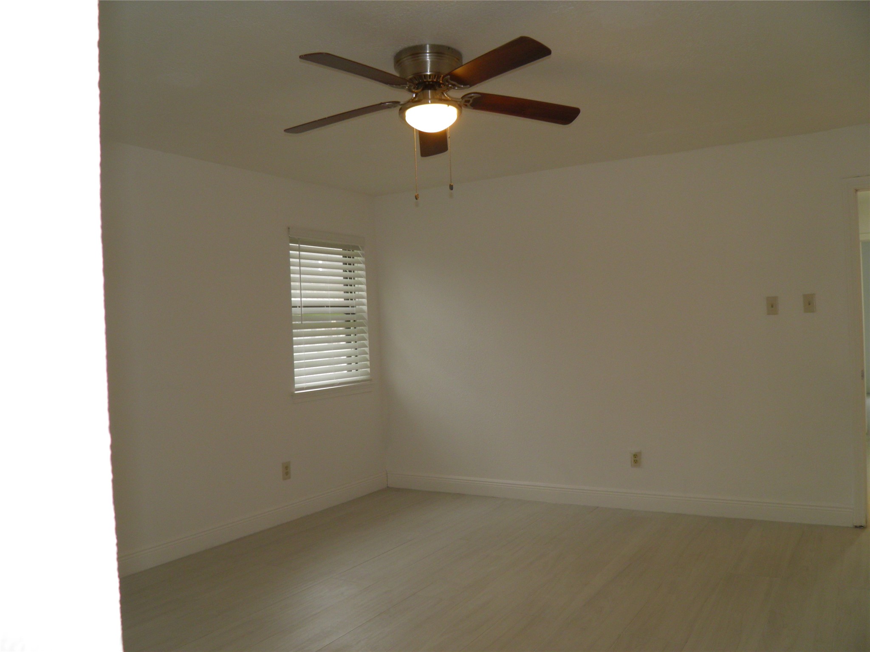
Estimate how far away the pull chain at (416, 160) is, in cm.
293.0
